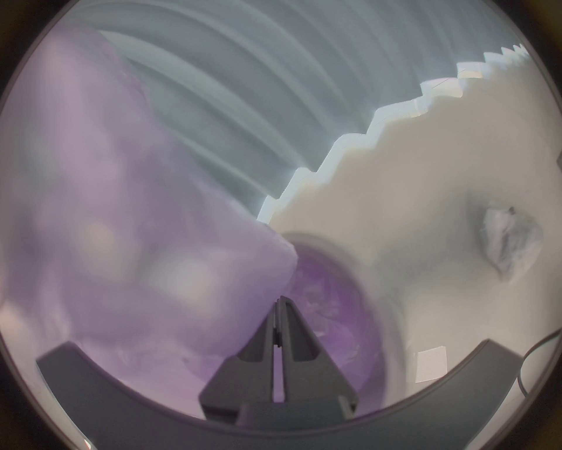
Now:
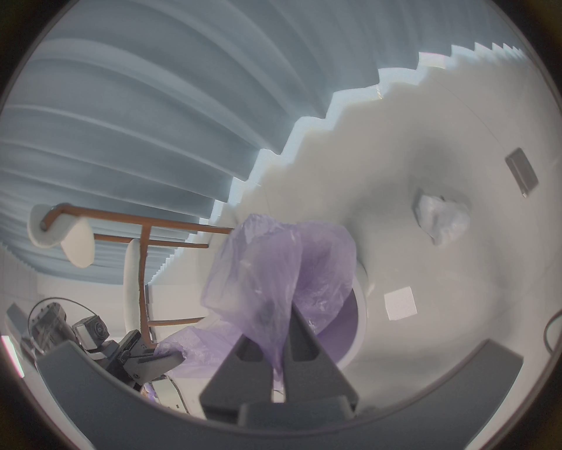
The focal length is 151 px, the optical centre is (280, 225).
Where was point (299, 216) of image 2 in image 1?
[327, 241]
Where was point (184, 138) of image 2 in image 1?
[220, 144]
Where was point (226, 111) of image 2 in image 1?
[260, 118]
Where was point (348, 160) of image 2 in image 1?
[391, 177]
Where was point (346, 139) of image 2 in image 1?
[389, 155]
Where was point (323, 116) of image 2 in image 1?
[364, 132]
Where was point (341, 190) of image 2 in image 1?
[382, 211]
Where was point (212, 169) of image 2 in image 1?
[245, 183]
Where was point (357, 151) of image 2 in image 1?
[402, 167]
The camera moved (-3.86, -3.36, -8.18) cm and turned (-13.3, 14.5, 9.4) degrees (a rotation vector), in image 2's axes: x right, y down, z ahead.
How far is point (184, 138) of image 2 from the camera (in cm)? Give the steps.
Same point in image 1: (220, 144)
Lens distortion: too large to triangulate
Depth ≈ 38.1 cm
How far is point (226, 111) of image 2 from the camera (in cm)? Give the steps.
Same point in image 1: (260, 118)
Lens distortion: too large to triangulate
Depth ≈ 32.8 cm
